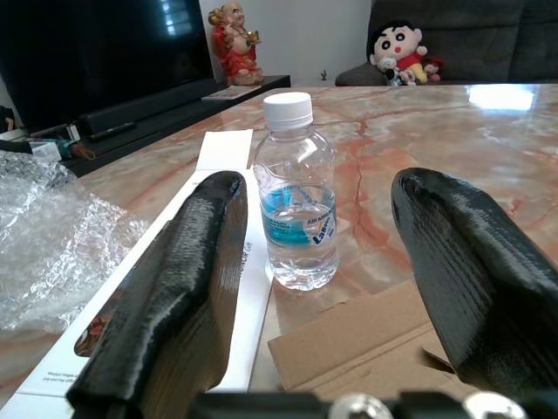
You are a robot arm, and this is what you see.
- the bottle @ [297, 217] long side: 137 millimetres
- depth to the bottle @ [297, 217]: 229 millimetres
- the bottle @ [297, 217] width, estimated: 49 millimetres
